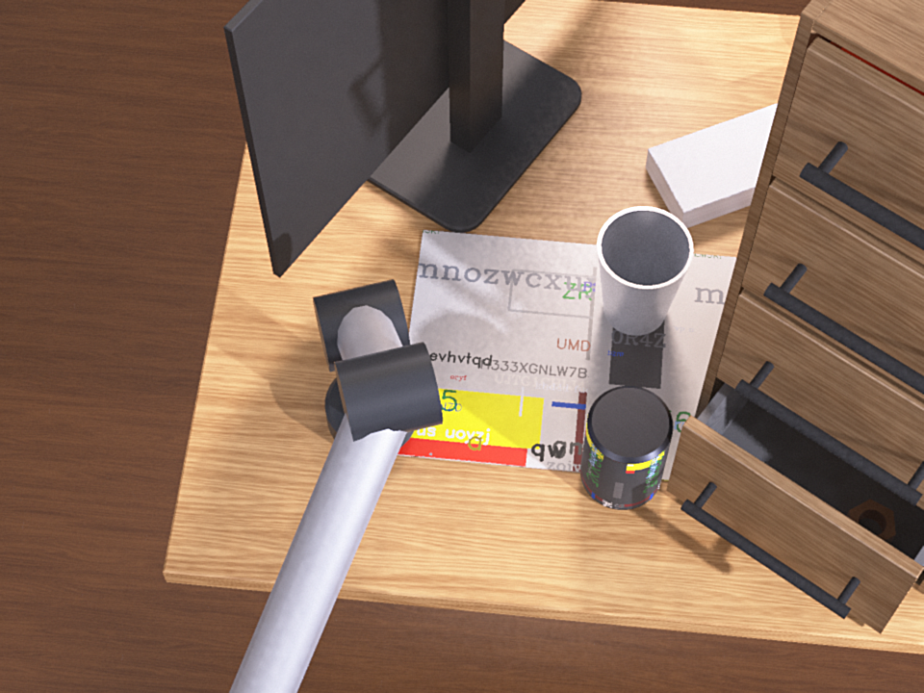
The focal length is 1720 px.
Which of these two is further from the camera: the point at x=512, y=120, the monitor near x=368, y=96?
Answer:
point at x=512, y=120
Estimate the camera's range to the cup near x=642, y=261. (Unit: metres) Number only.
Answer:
1.63
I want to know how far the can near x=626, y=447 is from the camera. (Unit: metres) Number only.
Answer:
1.46
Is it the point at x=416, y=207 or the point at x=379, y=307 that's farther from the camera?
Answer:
point at x=416, y=207
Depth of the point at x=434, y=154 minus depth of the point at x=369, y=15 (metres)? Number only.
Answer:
0.30
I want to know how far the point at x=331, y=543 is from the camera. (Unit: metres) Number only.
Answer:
1.29
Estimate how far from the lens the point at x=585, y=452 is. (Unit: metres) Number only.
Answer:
1.50
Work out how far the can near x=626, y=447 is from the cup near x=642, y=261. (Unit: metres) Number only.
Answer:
0.24
